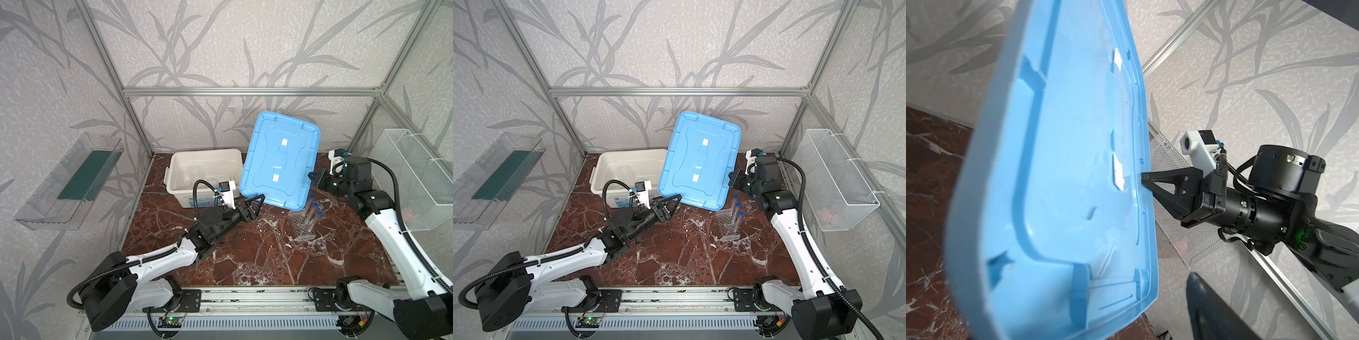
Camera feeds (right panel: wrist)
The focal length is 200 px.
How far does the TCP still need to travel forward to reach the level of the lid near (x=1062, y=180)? 1.1 cm
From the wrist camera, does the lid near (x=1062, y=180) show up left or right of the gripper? left
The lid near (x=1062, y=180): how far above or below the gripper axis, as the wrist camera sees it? up: 4.8 cm
